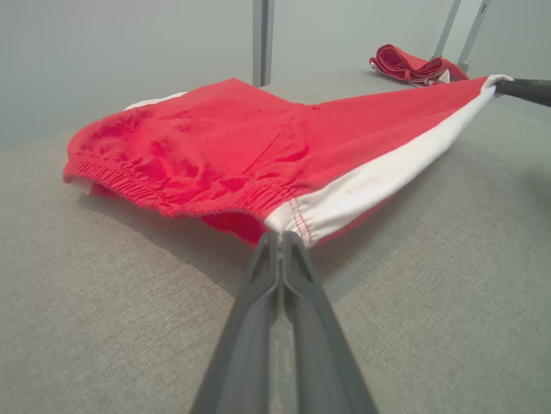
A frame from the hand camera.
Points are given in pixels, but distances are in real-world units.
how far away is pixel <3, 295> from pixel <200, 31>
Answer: about 63.1 cm
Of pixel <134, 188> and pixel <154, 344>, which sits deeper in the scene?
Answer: pixel <134, 188>
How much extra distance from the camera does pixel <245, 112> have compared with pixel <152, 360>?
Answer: about 16.1 cm
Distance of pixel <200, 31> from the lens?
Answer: about 61.9 cm
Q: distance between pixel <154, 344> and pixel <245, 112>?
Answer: about 23.0 cm
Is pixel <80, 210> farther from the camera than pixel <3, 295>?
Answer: yes
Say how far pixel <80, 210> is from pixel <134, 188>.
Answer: about 5.8 cm
